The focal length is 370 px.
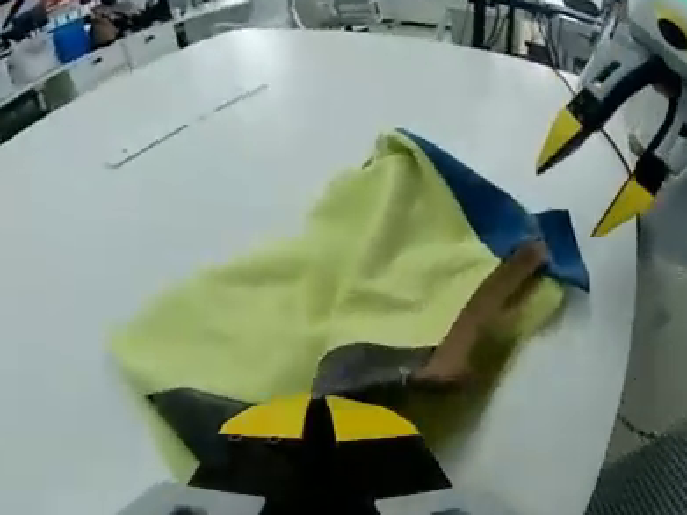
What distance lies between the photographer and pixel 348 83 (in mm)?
548

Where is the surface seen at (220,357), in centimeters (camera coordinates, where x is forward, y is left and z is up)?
(19.4, 6.8, -5.7)

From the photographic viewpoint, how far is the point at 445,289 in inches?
8.81

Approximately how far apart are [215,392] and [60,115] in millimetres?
896

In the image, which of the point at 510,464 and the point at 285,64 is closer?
the point at 510,464

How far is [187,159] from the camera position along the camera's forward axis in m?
0.406

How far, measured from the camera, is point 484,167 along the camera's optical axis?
1.165ft

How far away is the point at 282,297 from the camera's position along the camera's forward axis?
23.5cm

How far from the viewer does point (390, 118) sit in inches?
17.50

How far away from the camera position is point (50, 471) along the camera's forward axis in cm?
15.0

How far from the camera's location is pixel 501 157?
0.368 m

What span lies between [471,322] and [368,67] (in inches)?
21.98

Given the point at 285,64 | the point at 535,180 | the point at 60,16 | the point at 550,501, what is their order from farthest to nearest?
the point at 60,16 → the point at 285,64 → the point at 535,180 → the point at 550,501

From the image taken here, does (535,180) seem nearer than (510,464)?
No

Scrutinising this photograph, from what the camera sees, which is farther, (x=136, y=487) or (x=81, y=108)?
(x=81, y=108)

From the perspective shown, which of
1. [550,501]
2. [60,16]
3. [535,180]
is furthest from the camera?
[60,16]

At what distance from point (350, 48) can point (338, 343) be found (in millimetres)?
725

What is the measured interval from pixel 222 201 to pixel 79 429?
23.9 cm

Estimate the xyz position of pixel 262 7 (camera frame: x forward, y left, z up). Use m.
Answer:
(1.923, 0.488, 1.570)

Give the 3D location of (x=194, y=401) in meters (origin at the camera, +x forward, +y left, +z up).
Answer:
(0.169, 0.075, -0.075)

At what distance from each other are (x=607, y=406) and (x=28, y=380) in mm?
400

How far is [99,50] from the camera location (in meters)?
1.620

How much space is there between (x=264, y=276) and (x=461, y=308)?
0.130m
